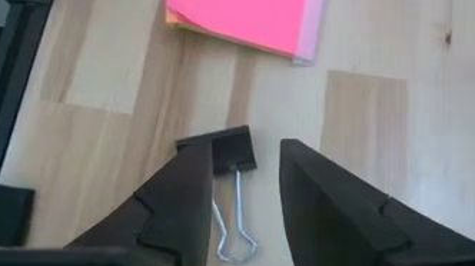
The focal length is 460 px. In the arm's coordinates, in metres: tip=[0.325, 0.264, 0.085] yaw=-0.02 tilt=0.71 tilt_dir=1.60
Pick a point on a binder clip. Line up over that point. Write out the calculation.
Binder clip: at (231, 142)
Spot straight below the gripper: (236, 197)
Error right in the image ≈ -0.001 m
Error up in the image ≈ 0.023 m
Image right, in the arm's axes = (cos(yaw), sin(yaw)) = (cos(-0.02), sin(-0.02)) = (1.000, -0.020)
Image up, in the arm's axes = (-sin(yaw), cos(yaw)) = (0.020, 1.000)
Move = error right × image right + error up × image up = -0.001 × (1.000, -0.020) + 0.023 × (0.020, 1.000) = (-0.001, 0.023) m
Target = tip + move = (0.325, 0.264) + (-0.001, 0.023) = (0.324, 0.287) m
Distance to move = √((-0.001)² + 0.023²) = 0.023 m
Lined up to begin with (within 0.02 m)? 0.023 ≥ 0.02, so no
